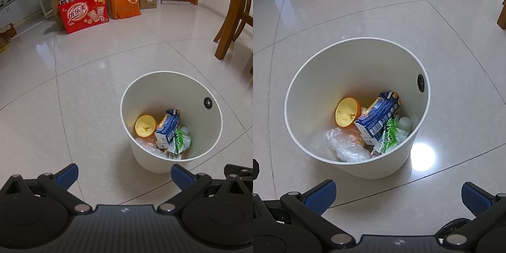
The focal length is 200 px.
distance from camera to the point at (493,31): 26 inches
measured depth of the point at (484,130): 19 inches
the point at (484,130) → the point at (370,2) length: 30 inches
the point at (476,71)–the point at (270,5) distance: 54 inches
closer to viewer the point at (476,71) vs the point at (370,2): The point at (476,71)
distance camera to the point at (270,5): 40 inches
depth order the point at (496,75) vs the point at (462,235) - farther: The point at (496,75)
